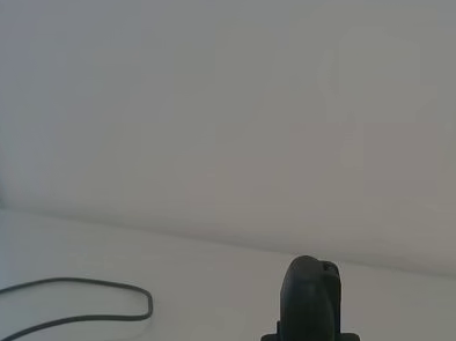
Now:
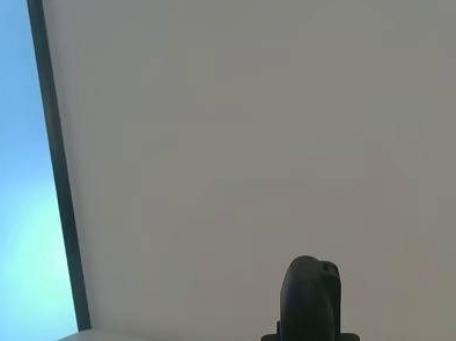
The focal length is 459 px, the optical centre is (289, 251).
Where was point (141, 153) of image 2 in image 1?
[38, 6]
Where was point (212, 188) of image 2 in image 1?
[123, 53]
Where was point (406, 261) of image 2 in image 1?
[326, 137]
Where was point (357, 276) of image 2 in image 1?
[276, 152]
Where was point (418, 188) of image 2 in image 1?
[340, 60]
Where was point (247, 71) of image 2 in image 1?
out of view
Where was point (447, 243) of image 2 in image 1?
[365, 118]
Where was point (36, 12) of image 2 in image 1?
out of view
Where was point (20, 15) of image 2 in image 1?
out of view
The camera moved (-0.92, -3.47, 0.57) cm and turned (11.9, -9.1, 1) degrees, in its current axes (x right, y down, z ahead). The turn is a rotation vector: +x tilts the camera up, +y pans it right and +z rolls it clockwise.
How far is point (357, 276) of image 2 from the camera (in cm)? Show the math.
Same point in image 1: (276, 152)
Lens distortion: small
With the camera's turn undone = (276, 152) rotated by (-11.9, 9.1, -1) degrees = (348, 248)
Parallax in y = 248 - 276 = -28 px
Pixels from centre = 248 - 251 = -3 px
Depth = (focal length × move down - pixels from centre × move ahead) / parallax = (459 × (-3.47) - (-3) × 0.57) / (-28) = (-1592.73 - (-1.71)) / (-28) = -1591.02 / (-28) = 56.8 cm
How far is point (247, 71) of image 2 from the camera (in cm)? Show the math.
Same point in image 1: out of view, so can't triangulate
Depth ≈ 56.5 cm
